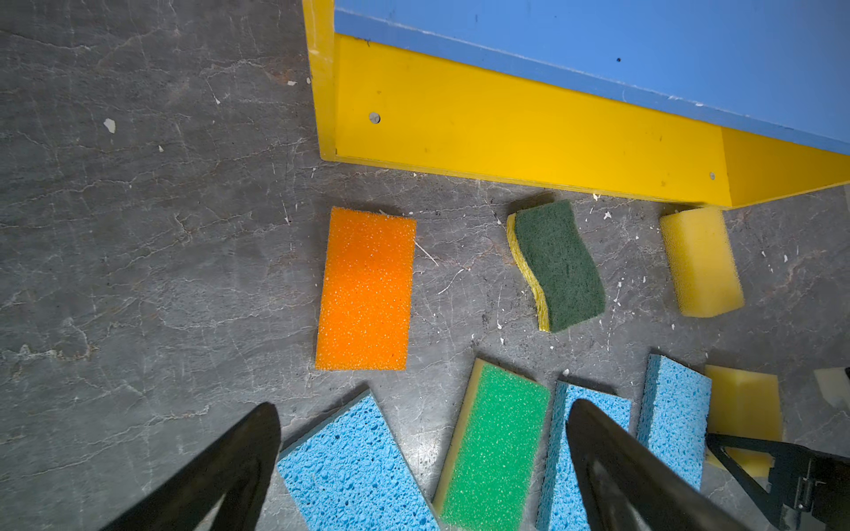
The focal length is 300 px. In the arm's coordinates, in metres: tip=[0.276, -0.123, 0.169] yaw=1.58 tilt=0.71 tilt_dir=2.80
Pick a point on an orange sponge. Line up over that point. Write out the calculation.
Orange sponge: pixel (366, 289)
Spot straight below the gripper: (373, 361)
Gap right in the image: about -0.008 m
Gap up in the image: about 0.051 m
Image right, in the arm's axes = (cos(yaw), sin(yaw)) = (cos(1.58), sin(1.58)) = (-0.009, 1.000)
Image up, in the arm's axes = (-sin(yaw), cos(yaw)) = (-1.000, -0.009)
Move = gap right * image right + gap up * image up = -0.008 * (-0.009, 1.000) + 0.051 * (-1.000, -0.009) = (-0.051, -0.008) m
Target = tip + move = (0.276, -0.123) + (-0.051, -0.008) = (0.225, -0.131) m
Length of the move = sqrt((-0.051)^2 + (-0.008)^2) = 0.052 m
Already lined up (within 0.02 m)? 0.052 >= 0.02, so no
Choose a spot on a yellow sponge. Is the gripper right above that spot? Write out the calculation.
Yellow sponge: pixel (701, 262)
Spot straight below the gripper: (373, 361)
Gap right in the image: about 0.356 m
Gap up in the image: about 0.085 m
Image right, in the arm's axes = (cos(yaw), sin(yaw)) = (cos(1.58), sin(1.58)) = (-0.009, 1.000)
Image up, in the arm's axes = (-sin(yaw), cos(yaw)) = (-1.000, -0.009)
Move = gap right * image right + gap up * image up = 0.356 * (-0.009, 1.000) + 0.085 * (-1.000, -0.009) = (-0.088, 0.355) m
Target = tip + move = (0.276, -0.123) + (-0.088, 0.355) = (0.188, 0.232) m
Length of the move = sqrt((-0.088)^2 + 0.355^2) = 0.366 m
Lined up (within 0.02 m)? 0.366 >= 0.02, so no
